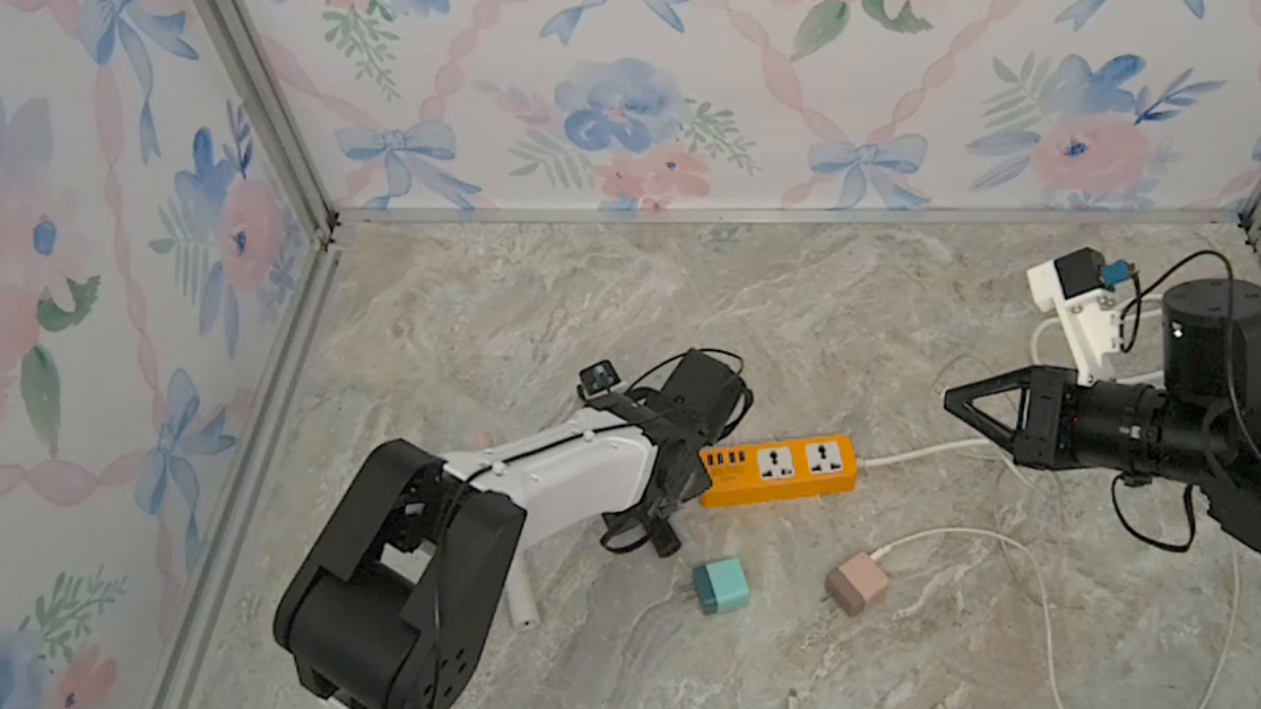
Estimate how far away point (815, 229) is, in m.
1.220
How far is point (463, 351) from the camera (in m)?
1.099
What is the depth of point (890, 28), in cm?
106.5
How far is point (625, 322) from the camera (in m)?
1.131
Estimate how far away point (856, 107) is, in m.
1.144
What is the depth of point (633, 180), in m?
1.233
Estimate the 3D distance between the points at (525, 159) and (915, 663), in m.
0.730
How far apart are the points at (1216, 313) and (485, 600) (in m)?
0.426
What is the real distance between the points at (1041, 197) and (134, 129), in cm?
101.6
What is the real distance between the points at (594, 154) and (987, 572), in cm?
65.7
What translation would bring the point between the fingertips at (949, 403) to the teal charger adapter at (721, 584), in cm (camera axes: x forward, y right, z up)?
18.6, -16.9, -18.4
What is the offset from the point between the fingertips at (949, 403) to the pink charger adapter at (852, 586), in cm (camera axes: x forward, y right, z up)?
18.3, -4.9, -18.4
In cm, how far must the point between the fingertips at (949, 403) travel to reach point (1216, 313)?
21.2
